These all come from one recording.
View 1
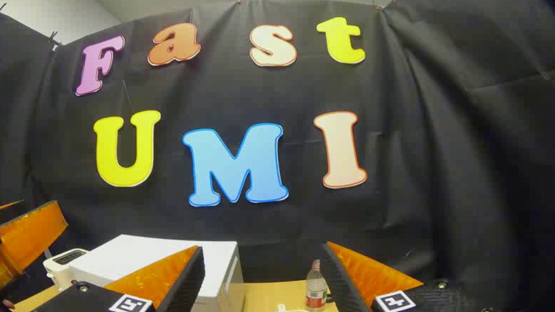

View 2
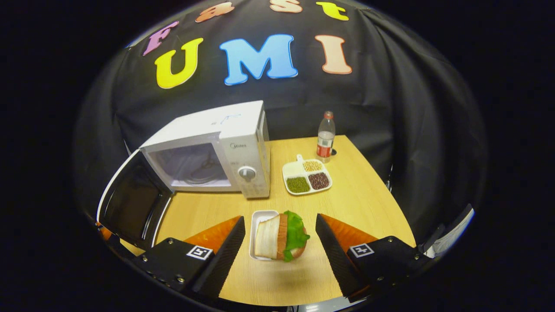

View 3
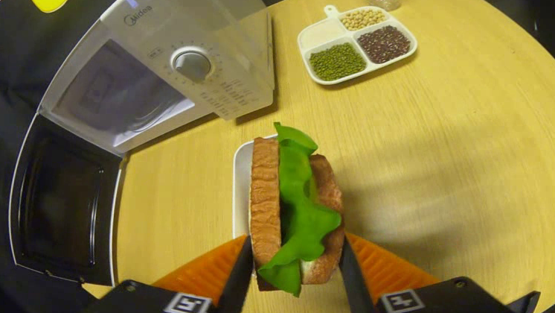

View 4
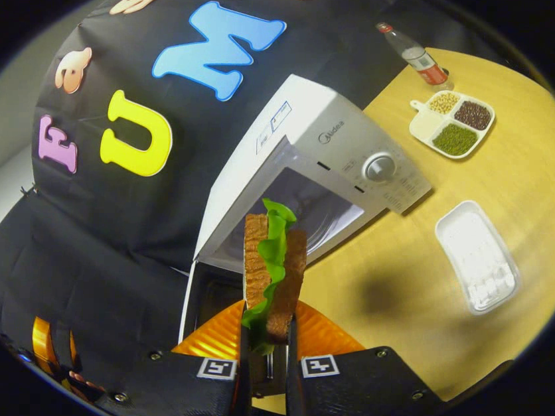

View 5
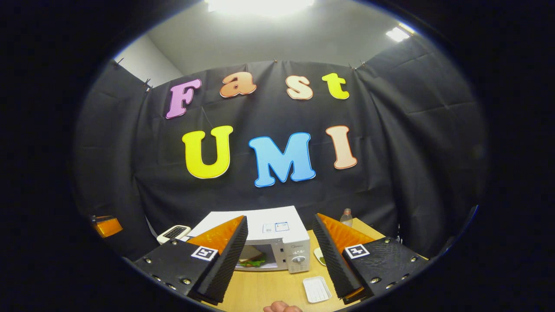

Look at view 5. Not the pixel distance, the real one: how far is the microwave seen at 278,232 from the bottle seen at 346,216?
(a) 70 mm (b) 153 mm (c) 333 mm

(c) 333 mm

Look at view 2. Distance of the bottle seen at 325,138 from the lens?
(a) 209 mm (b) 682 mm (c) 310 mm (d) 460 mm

(d) 460 mm

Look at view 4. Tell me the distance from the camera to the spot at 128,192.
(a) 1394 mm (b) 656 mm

(b) 656 mm

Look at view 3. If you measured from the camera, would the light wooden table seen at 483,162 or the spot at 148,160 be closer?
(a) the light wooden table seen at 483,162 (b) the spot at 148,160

(a) the light wooden table seen at 483,162

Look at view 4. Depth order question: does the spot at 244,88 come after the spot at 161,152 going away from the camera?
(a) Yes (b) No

(b) No

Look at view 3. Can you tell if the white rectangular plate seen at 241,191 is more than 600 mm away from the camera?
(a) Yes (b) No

(b) No

